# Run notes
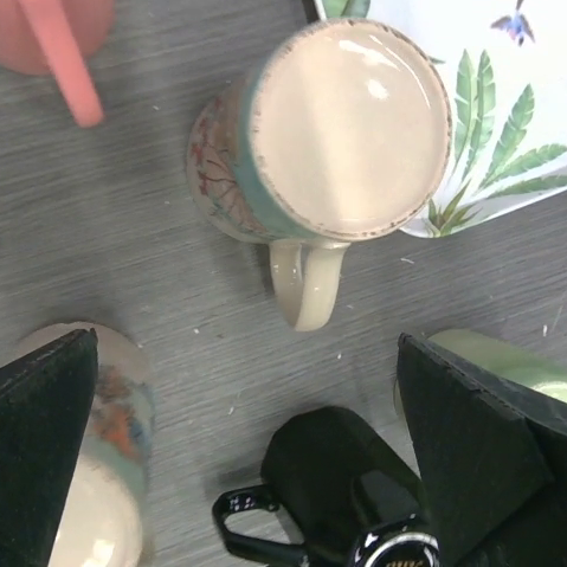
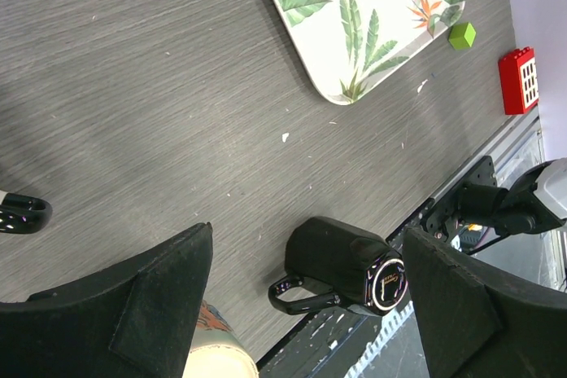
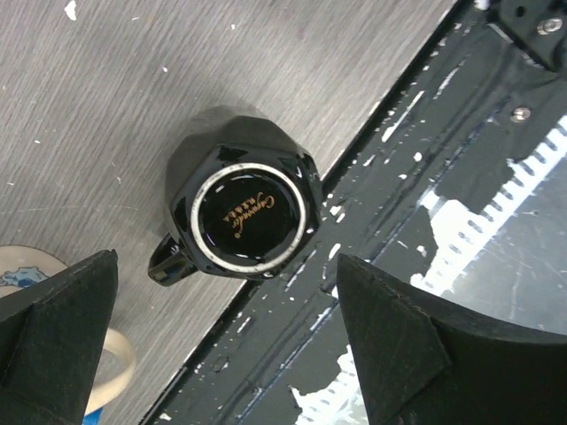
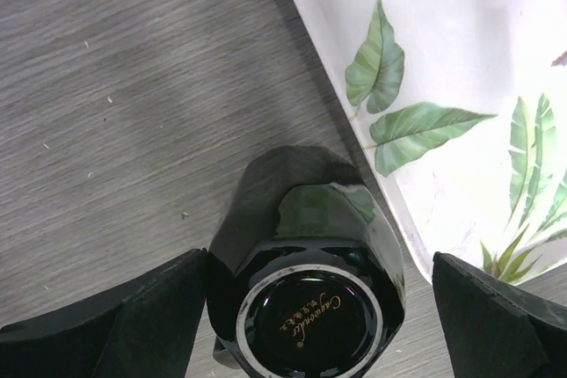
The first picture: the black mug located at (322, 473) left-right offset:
4.0 cm to the right
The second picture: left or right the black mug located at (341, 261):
Right
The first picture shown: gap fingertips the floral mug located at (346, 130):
8.0 cm
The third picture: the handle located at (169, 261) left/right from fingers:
3.3 cm to the left
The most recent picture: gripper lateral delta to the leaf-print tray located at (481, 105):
8.8 cm to the right
